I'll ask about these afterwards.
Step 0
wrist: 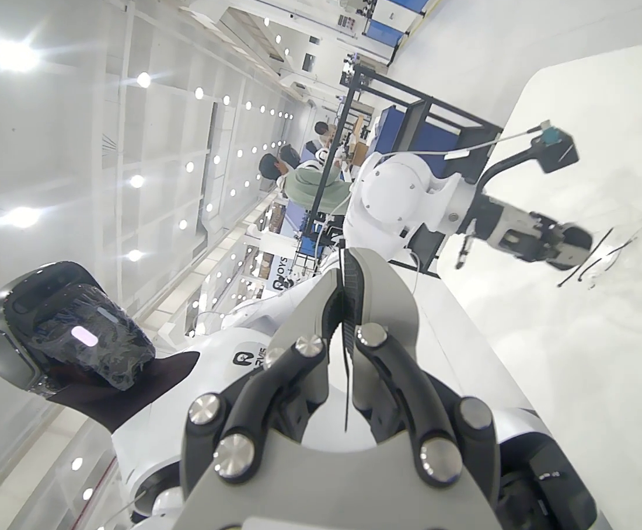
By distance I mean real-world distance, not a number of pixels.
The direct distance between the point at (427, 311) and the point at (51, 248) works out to 4.3 metres.
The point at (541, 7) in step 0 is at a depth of 1.7 metres.
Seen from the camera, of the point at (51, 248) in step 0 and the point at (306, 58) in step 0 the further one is the point at (306, 58) in step 0.
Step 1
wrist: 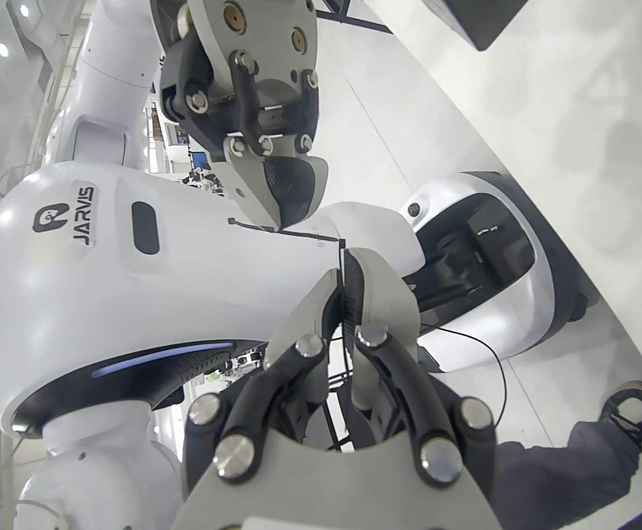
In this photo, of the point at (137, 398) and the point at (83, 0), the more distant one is the point at (83, 0).
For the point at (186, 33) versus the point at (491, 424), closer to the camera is the point at (491, 424).
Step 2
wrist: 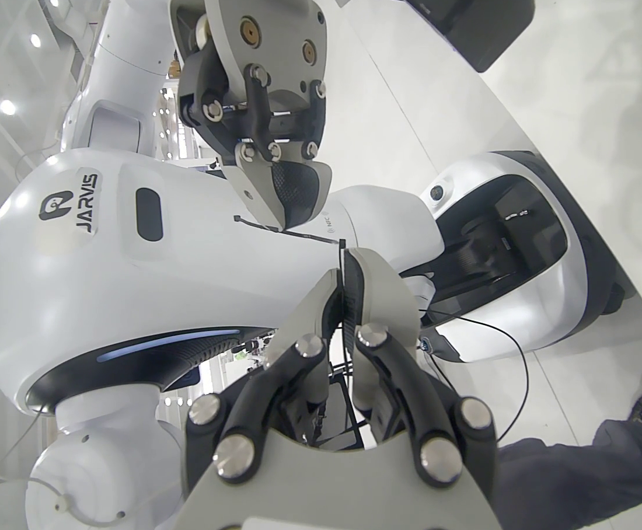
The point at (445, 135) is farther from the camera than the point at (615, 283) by 0.5 metres.
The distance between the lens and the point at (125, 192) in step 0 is 4.2 metres.
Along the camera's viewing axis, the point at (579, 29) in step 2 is 0.2 metres out.
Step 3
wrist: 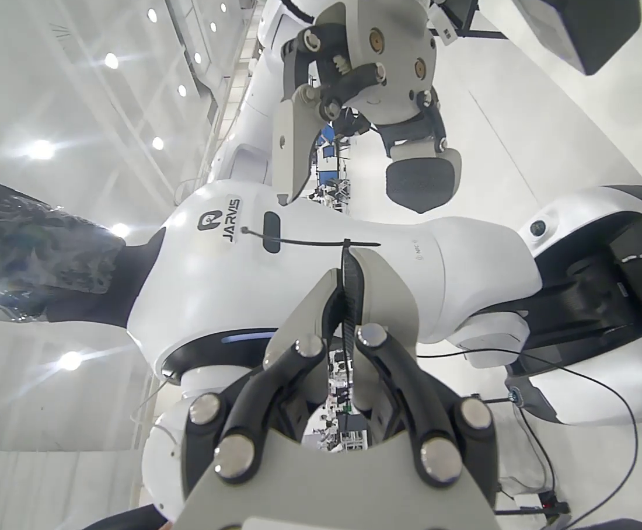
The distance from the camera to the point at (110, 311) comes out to 0.4 metres.
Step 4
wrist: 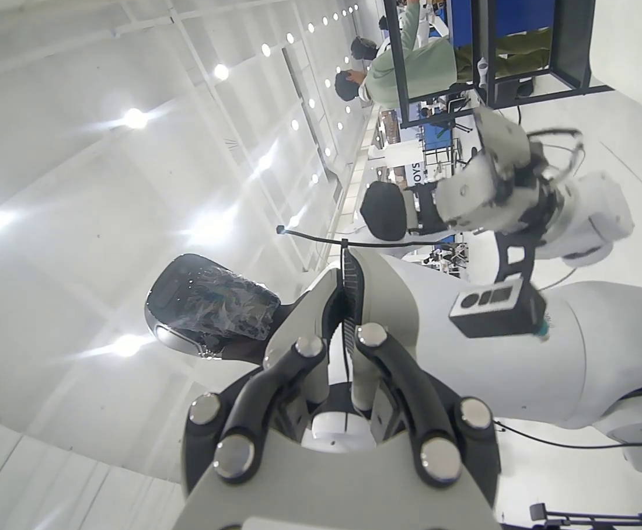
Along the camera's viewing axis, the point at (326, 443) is 0.3 metres out.
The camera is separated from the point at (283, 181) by 5.6 metres.
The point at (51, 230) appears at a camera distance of 2.9 metres.
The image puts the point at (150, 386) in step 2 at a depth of 0.3 metres.
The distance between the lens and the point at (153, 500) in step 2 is 0.2 metres.
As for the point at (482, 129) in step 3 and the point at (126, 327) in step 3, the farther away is the point at (482, 129) in step 3.
